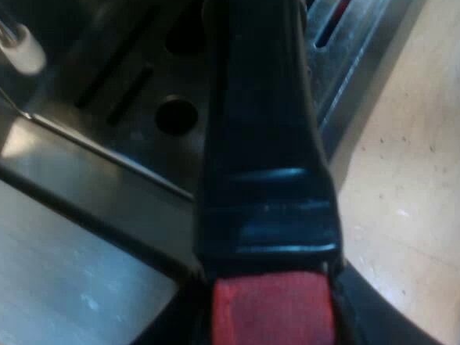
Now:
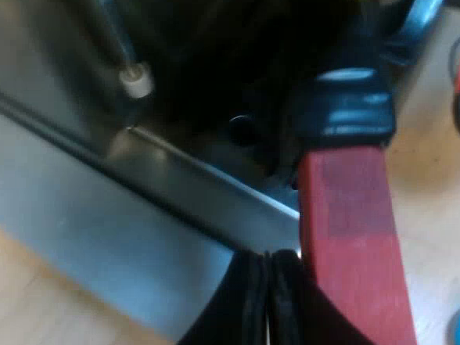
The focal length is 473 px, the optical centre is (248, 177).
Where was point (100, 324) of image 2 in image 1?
out of view
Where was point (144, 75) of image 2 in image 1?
[27, 41]
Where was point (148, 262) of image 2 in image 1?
[44, 291]
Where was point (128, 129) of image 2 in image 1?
[27, 117]
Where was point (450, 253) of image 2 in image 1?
[456, 264]
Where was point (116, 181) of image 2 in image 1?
[11, 186]
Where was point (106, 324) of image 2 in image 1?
out of view
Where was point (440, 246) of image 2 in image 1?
[444, 257]
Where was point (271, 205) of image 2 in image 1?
hidden
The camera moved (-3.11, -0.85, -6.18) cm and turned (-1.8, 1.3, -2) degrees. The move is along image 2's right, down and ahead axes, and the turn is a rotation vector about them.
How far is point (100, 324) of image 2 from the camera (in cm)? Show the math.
Same point in image 1: out of view, so can't triangulate
Depth by eye: about 27.6 cm
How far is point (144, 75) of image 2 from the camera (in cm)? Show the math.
Same point in image 1: (27, 41)
Lens distortion: small
Without the rotation = (27, 41) rotated by (1.8, -1.3, 2) degrees = (17, 15)
Disparity in x = 17 - 144 = -127 px
Pixels from centre = 17 - 248 = -231 px
Depth = (focal length * move right - pixels from centre * move ahead) / disparity = (473 * (-3.11) - (-231) * (-6.18)) / (-127) = (-1471.03 - 1427.58) / (-127) = -2898.61 / (-127) = 22.8 cm
